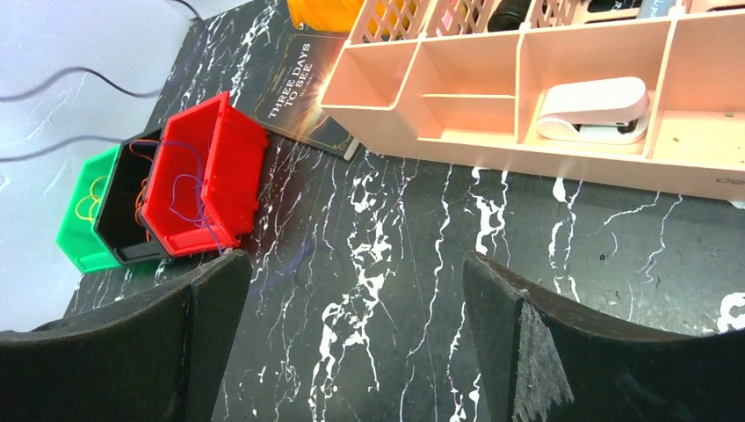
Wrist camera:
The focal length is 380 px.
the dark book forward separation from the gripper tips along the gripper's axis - 13.1 inches
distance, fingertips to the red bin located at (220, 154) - 13.2 inches
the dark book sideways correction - left 3.8 inches
